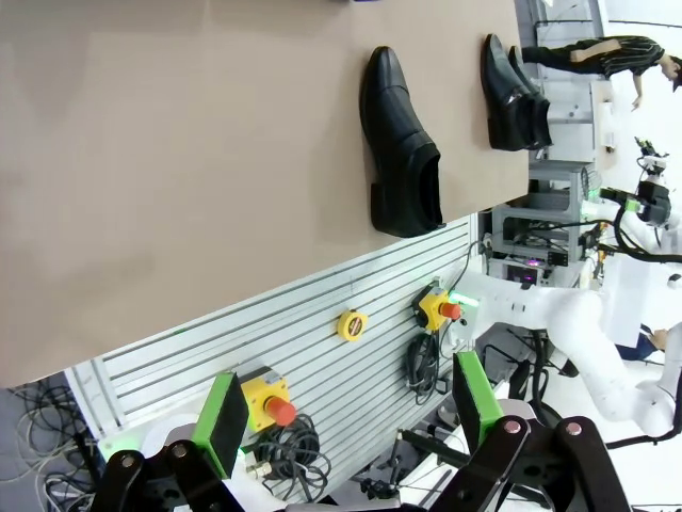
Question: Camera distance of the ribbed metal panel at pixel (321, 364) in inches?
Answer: The distance between the lens and the ribbed metal panel at pixel (321, 364) is 29.1 inches.

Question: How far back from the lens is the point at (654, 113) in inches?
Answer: Measured from the camera, the point at (654, 113) is 99.7 inches away.

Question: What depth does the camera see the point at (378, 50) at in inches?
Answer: Measured from the camera, the point at (378, 50) is 18.8 inches away.

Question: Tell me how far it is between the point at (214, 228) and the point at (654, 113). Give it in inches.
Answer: In the real scene, the point at (214, 228) and the point at (654, 113) are separated by 155.2 inches, point to point.

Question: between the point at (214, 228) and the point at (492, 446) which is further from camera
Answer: Of the point at (214, 228) and the point at (492, 446), the camera is farther from the point at (214, 228).

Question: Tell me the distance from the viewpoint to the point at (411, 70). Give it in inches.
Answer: The estimated depth of the point at (411, 70) from the camera is 22.5 inches.

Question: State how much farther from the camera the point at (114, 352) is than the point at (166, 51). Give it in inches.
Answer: The offset in depth of the point at (114, 352) relative to the point at (166, 51) is 5.6 inches.

